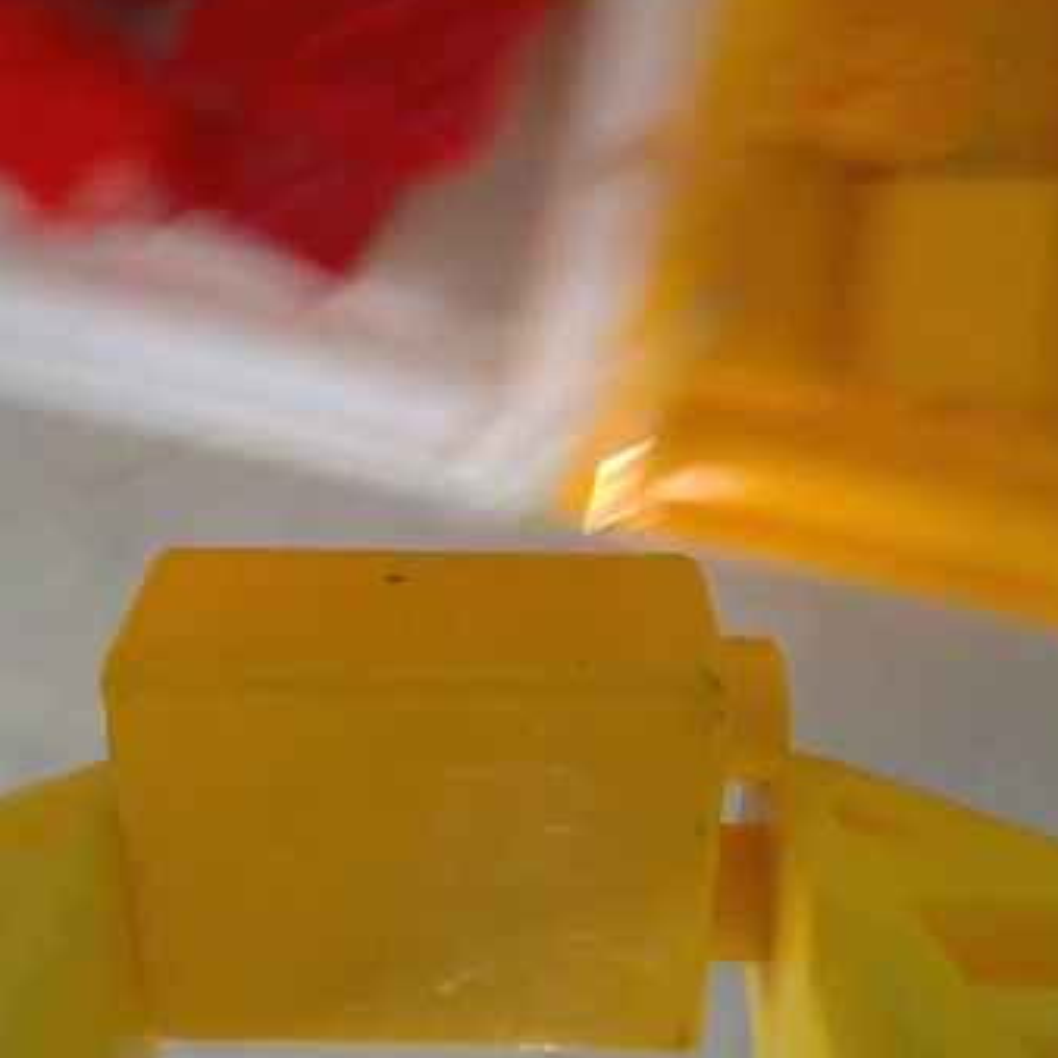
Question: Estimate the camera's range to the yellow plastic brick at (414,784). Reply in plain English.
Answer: The yellow plastic brick at (414,784) sits 7.8 cm from the camera.

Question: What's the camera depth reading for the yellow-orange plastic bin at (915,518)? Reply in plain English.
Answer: Seen from the camera, the yellow-orange plastic bin at (915,518) lies at a depth of 18.8 cm.

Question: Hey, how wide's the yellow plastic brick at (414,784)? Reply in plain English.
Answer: The span of the yellow plastic brick at (414,784) from edge to edge is 3.9 cm.

